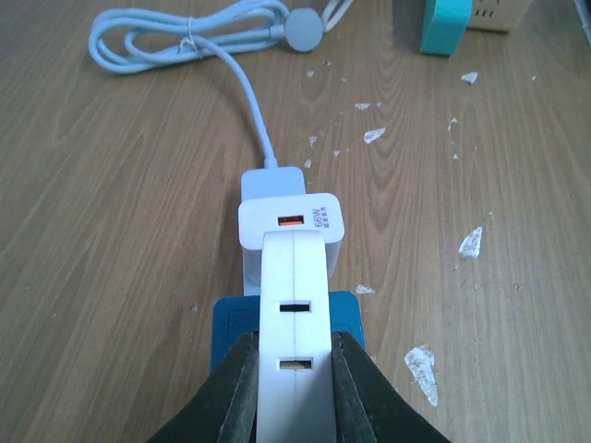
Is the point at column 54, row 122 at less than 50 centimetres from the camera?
yes
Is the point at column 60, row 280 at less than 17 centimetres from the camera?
no
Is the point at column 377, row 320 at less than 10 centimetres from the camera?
no
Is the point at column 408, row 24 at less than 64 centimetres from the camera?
yes
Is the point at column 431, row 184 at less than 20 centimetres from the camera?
no
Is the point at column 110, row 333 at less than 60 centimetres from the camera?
yes
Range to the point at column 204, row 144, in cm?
I'd estimate 30.1 centimetres.
